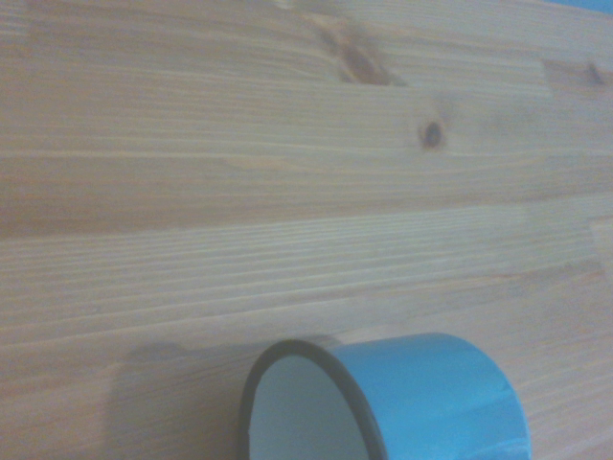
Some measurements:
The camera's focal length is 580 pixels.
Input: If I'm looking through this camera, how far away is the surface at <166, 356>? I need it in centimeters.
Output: approx. 23.7 cm
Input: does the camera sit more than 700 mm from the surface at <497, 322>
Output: no
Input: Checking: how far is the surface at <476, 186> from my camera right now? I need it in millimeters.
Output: approx. 358 mm
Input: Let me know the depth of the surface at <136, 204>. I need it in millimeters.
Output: approx. 251 mm
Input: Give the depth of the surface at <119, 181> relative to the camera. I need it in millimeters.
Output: approx. 251 mm
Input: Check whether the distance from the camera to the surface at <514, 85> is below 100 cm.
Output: yes
